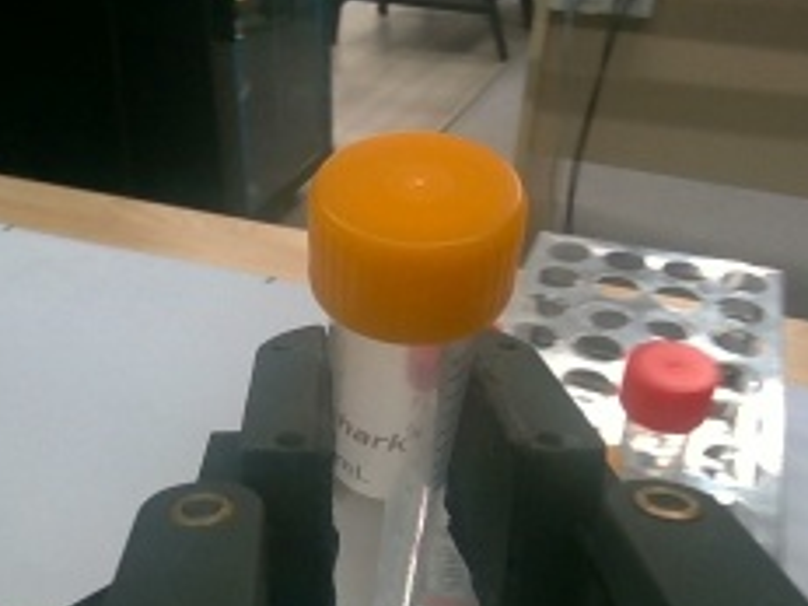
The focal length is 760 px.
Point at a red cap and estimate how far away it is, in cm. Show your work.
Location: (666, 390)
Endpoints: (624, 372), (707, 399)
Apparent size = √((707 - 624)² + (399 - 372)²) = 87 px
True size ≈ 1.8 cm
Depth = focal length · true size / apparent size = 760 · 1.8 / 87 = 15.7 cm
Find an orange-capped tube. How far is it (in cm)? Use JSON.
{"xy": [414, 194], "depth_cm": 6.3}
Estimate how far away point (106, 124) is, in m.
1.46
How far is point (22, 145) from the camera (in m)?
1.43
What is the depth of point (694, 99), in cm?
130.9
